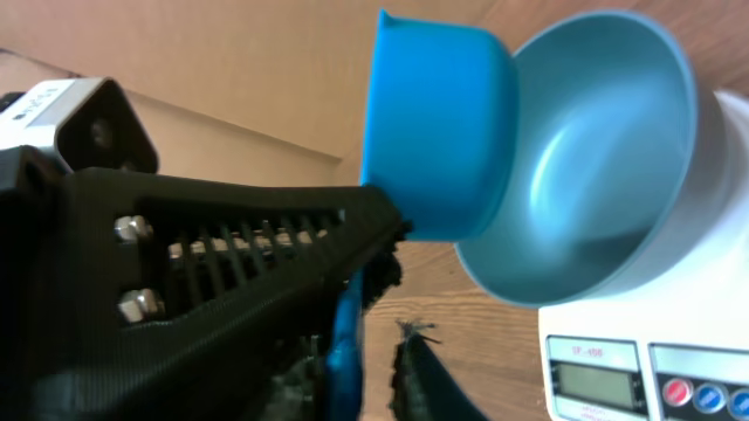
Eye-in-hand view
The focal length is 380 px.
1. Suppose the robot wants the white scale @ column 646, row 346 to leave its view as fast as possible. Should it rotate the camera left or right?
left
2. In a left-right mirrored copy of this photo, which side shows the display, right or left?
left
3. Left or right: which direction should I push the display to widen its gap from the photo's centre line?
right
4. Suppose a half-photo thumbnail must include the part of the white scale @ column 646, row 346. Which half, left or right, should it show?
right
